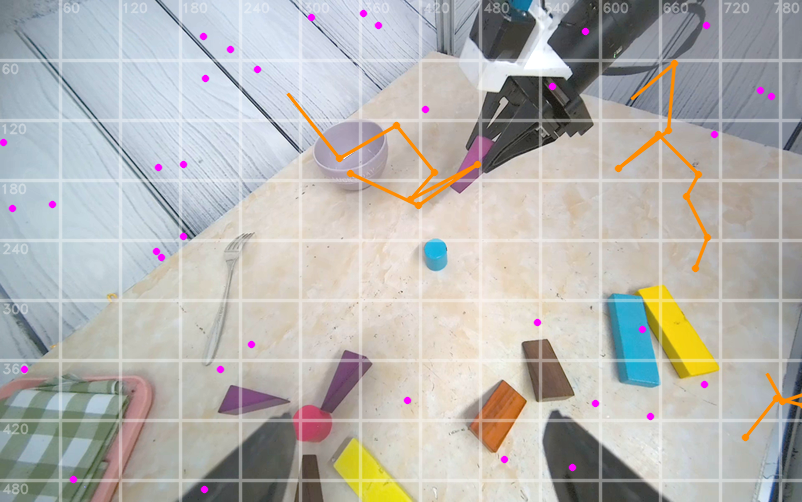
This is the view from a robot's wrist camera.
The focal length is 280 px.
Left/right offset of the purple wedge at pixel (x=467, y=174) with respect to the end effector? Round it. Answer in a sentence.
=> The lateral move that lines the hand up with the purple wedge at pixel (x=467, y=174) is 6 cm right.
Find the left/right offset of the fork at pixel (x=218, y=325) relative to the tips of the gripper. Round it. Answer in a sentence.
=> The TCP must translate sideways to align with the fork at pixel (x=218, y=325), by 25 cm left.
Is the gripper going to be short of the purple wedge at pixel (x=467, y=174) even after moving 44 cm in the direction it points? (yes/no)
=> no
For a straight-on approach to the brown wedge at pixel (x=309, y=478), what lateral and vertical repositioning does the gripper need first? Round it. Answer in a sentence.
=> To face the brown wedge at pixel (x=309, y=478) head-on, the hand should translate 9 cm left and 19 cm down.
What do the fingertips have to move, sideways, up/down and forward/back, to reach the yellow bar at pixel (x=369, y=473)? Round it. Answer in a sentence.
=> The end effector reaches the yellow bar at pixel (x=369, y=473) with its fingertips after moving 4 cm left, 18 cm down and 9 cm forward.
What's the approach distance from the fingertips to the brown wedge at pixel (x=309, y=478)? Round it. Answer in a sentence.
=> Depth-wise, along the approach, the brown wedge at pixel (x=309, y=478) lies in front of the fingers by 8 cm.
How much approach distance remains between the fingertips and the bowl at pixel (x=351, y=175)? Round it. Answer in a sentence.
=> The approach-axis offset between the TCP and the bowl at pixel (x=351, y=175) is 35 cm.
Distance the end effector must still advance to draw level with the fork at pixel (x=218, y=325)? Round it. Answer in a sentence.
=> The along-axis distance from the fingertips to the fork at pixel (x=218, y=325) works out to 23 cm.
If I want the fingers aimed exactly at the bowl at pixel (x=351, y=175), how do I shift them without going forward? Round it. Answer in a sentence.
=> Depth aside, aligning with the bowl at pixel (x=351, y=175) needs a move of 9 cm left and 1 cm up.
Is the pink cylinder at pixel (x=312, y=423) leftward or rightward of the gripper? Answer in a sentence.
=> Relative to my fingers, the pink cylinder at pixel (x=312, y=423) is on my left.
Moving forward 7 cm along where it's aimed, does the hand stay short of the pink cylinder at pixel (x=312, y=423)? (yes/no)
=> yes
